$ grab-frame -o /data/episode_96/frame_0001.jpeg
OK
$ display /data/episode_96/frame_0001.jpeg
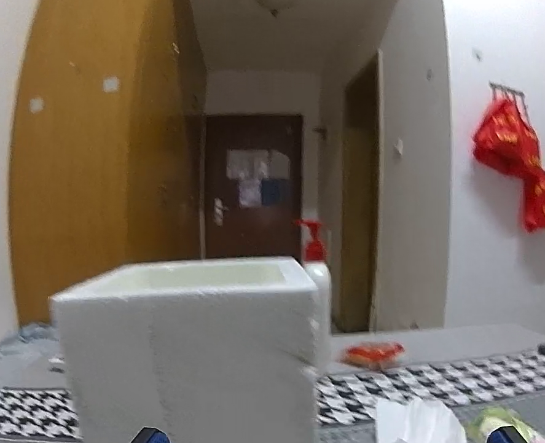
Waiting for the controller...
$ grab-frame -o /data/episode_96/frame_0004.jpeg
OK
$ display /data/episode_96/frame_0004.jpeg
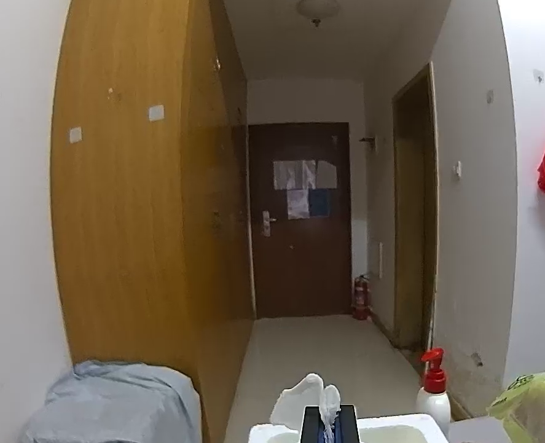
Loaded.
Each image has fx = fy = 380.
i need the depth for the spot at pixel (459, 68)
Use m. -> 1.68
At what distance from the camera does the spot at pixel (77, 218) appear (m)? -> 1.39
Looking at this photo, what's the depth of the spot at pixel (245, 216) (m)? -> 3.65
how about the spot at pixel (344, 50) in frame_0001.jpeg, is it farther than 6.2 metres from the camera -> No.
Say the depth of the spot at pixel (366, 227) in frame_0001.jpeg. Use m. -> 2.90
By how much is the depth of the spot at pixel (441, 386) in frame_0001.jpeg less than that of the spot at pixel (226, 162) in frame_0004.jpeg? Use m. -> 2.10
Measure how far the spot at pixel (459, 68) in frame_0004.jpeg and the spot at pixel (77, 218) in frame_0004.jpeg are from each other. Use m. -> 1.88
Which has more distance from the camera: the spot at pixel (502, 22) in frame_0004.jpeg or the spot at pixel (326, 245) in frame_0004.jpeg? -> spot at pixel (326, 245) in frame_0004.jpeg
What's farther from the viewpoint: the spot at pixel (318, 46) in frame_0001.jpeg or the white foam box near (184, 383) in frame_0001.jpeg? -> spot at pixel (318, 46) in frame_0001.jpeg
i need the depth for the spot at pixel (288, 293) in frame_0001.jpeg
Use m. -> 0.22
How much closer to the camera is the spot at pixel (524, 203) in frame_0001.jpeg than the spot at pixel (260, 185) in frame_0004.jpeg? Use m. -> 2.49
